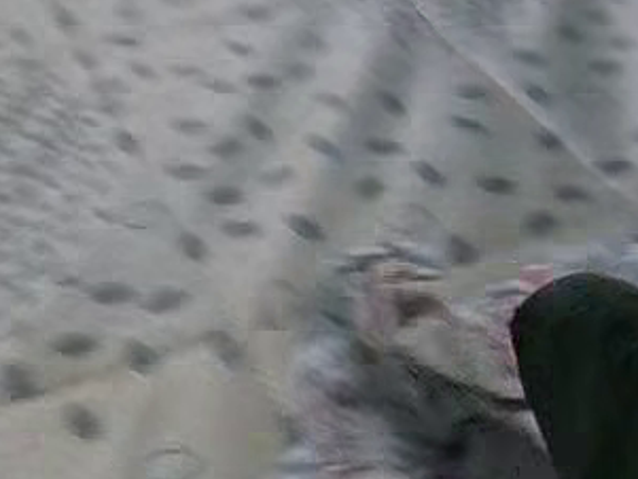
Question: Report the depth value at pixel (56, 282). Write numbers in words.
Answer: sixteen centimetres

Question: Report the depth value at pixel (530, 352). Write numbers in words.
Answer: eleven centimetres

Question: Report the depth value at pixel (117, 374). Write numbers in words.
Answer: fifteen centimetres

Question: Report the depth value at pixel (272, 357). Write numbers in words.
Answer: sixteen centimetres

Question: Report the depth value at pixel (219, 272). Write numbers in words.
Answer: seventeen centimetres

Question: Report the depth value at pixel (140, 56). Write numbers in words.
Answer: twenty-two centimetres

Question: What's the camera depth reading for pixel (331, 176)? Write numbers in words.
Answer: twenty centimetres

